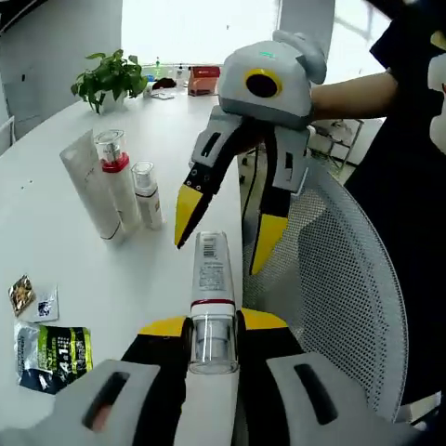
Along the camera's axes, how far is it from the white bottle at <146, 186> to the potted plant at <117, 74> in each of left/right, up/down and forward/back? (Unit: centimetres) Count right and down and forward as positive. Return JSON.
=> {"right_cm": -30.3, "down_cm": -61.8, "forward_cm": 37.9}
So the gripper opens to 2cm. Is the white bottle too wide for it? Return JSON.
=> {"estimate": true}
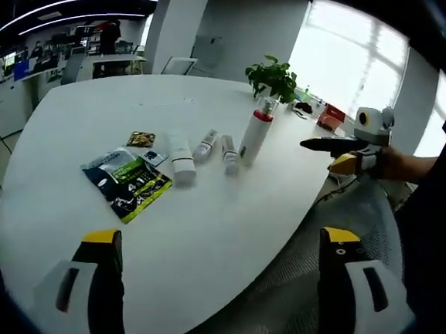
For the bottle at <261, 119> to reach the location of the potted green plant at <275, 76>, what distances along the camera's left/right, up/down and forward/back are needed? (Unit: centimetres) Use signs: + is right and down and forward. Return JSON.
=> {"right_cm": 25.6, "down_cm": -43.3, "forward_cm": 57.4}
